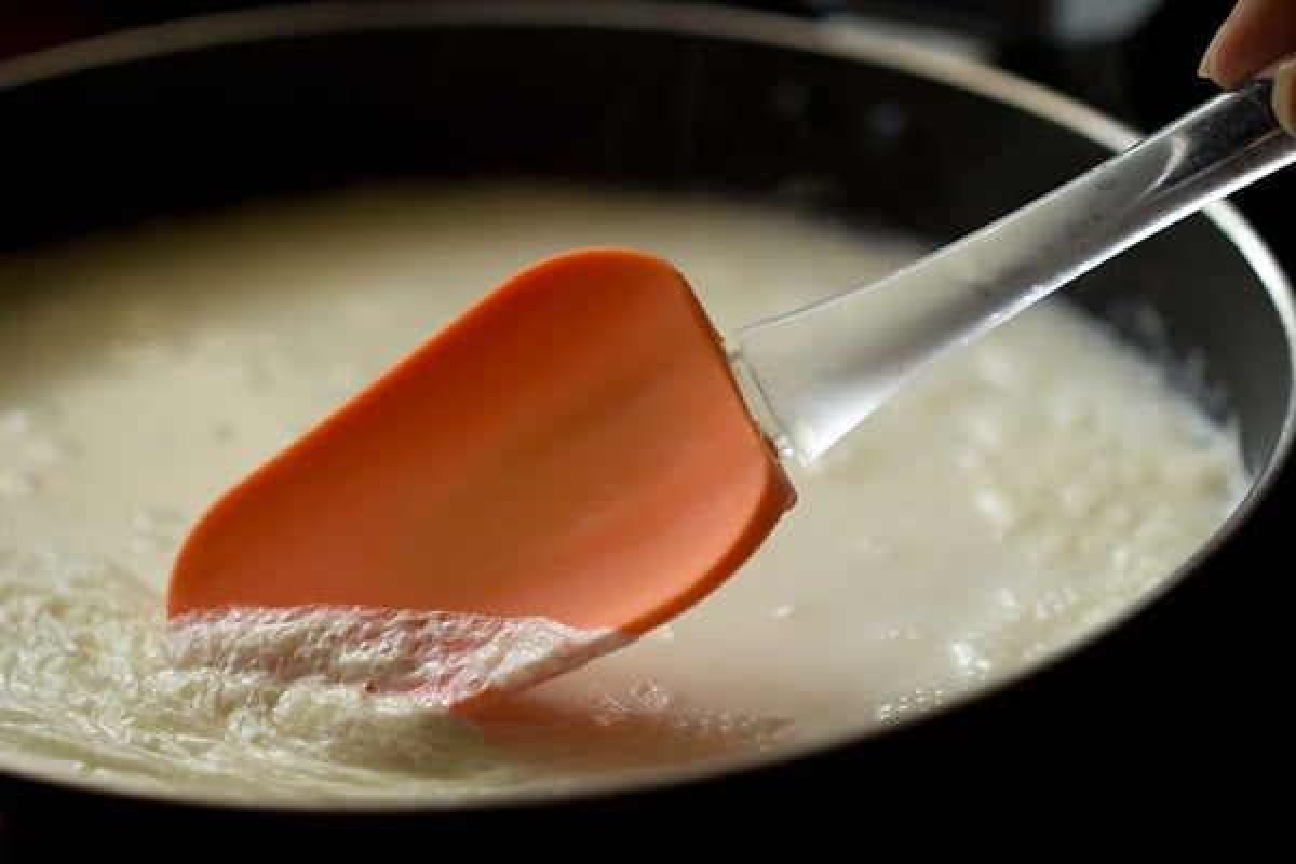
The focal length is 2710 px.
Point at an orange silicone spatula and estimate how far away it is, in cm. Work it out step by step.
Pixel: (616, 446)
Endpoints: (176, 653), (1281, 135)
Size in the image = √((1281 - 176)² + (653 - 135)²) = 1220 px
Real size ≈ 16.0 cm
Depth = focal length · real size / size in the image = 2710 · 16.0 / 1220 = 35.5 cm
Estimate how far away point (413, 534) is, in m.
0.362
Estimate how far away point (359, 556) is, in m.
0.361
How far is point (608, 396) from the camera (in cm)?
36.2
